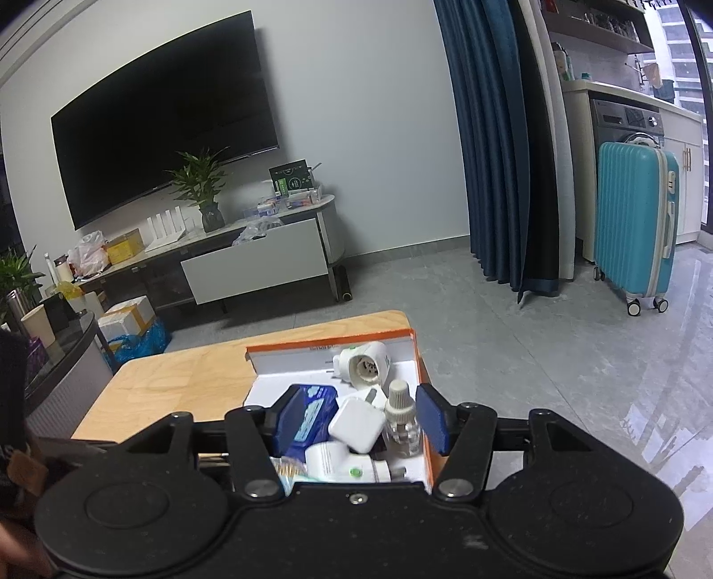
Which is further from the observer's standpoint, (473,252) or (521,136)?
(473,252)

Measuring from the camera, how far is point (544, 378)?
2.764ft

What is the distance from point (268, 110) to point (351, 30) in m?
0.610

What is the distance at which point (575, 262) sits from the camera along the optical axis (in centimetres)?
144.1

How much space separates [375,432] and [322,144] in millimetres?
1566

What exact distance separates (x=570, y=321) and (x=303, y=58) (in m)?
1.688

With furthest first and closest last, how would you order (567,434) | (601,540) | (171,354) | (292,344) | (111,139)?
(111,139)
(171,354)
(292,344)
(567,434)
(601,540)

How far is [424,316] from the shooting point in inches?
50.63

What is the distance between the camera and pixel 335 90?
1377 mm

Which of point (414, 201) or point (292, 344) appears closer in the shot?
point (292, 344)

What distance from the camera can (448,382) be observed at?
0.930 m

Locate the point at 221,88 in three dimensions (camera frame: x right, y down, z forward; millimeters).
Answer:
(-672, -1101, 1248)

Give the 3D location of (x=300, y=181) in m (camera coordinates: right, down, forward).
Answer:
(-0.283, -0.637, 1.500)

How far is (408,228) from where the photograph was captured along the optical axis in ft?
5.753

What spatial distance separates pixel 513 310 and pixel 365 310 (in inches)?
23.96

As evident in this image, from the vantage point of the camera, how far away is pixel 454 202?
1.684 meters

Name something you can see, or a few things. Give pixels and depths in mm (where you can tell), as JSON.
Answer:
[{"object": "TV console", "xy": [250, 263], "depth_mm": 1288}, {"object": "charger cube", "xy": [356, 422], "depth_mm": 285}, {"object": "box", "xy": [419, 356]}]

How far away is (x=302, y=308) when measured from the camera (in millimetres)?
1532
